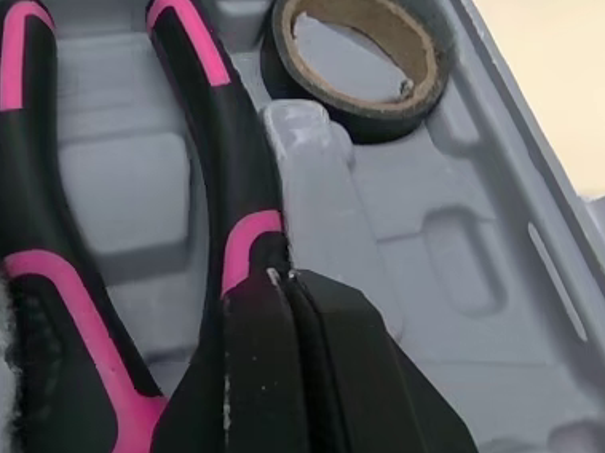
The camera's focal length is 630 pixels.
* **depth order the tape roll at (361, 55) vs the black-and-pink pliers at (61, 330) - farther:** tape roll
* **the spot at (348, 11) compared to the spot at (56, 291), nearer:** spot at (56, 291)
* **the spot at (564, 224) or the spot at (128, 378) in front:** spot at (128, 378)
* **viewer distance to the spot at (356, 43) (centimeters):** 14.9
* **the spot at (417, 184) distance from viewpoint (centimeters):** 13.9
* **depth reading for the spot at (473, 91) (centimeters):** 14.4
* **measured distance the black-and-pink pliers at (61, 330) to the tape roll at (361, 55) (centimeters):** 9.4
